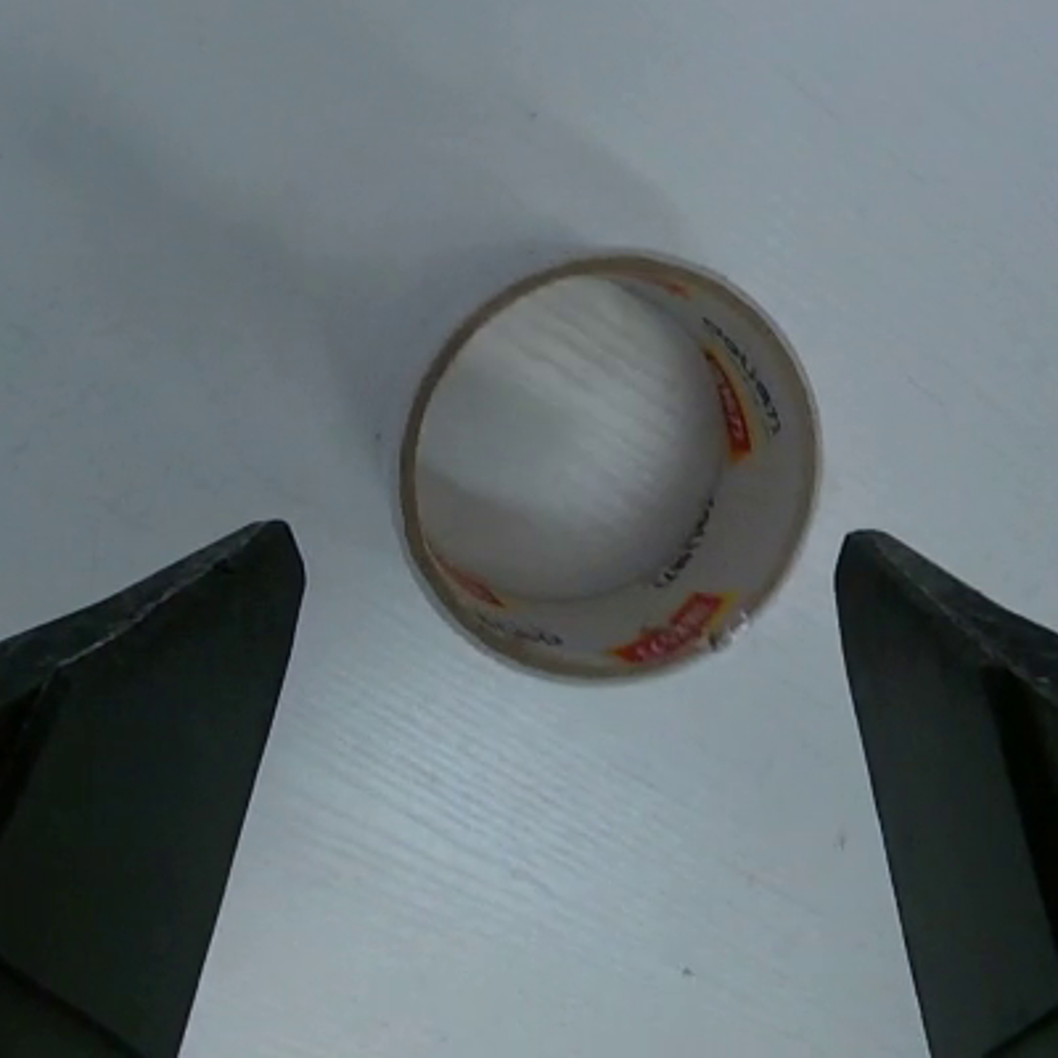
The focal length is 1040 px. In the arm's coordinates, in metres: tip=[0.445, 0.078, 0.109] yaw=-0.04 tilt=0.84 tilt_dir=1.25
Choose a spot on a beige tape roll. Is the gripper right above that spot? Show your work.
Beige tape roll: at (654, 622)
Where the gripper would land: (465, 477)
Offset right in the picture: about 0.037 m
Offset up in the picture: about -0.031 m
Picture right, in the arm's axes = (cos(yaw), sin(yaw)) = (cos(-0.04), sin(-0.04)) = (0.999, -0.040)
Picture up, in the arm's axes = (-sin(yaw), cos(yaw)) = (0.040, 0.999)
Move = offset right * picture right + offset up * picture up = 0.037 * (0.999, -0.040) + (-0.031) * (0.040, 0.999) = (0.036, -0.032) m
Goal = tip + move = (0.445, 0.078) + (0.036, -0.032) = (0.481, 0.046) m
Distance to move = sqrt(0.036^2 + (-0.032)^2) = 0.048 m
Lined up (within 0.02 m)? 0.048 >= 0.02, so no
